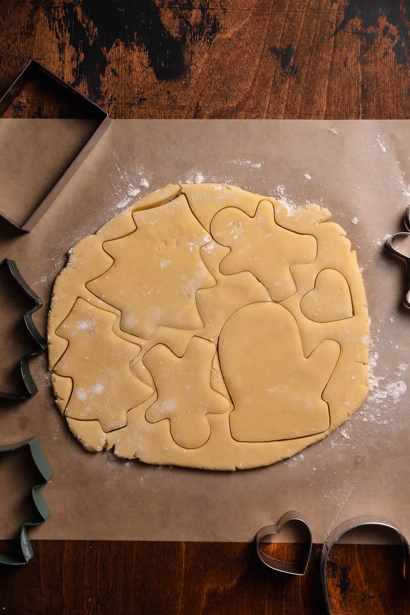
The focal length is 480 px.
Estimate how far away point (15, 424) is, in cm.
37.0
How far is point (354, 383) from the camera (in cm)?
35.9
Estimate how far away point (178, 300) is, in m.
0.36
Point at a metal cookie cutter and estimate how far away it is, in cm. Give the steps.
Pixel: (276, 530)
Edge pixels: (284, 572), (288, 510)
Apparent size = sqrt((288 - 284)^2 + (572 - 510)^2) = 62 px
Real size: about 4.5 cm
Depth = focal length * real size / apparent size = 480 * 4.5 / 62 = 34.8 cm
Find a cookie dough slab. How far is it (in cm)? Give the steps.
Pixel: (210, 327)
Edge pixels: (51, 366), (363, 292)
Apparent size = sqrt((363 - 51)^2 + (366 - 292)^2) = 321 px
Real size: about 24.1 cm
Depth = focal length * real size / apparent size = 480 * 24.1 / 321 = 36.0 cm
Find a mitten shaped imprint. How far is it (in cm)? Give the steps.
Pixel: (273, 375)
Edge pixels: (251, 305), (293, 436)
Apparent size = sqrt((293 - 251)^2 + (436 - 305)^2) = 138 px
Real size: about 10.2 cm
Depth = focal length * real size / apparent size = 480 * 10.2 / 138 = 35.5 cm
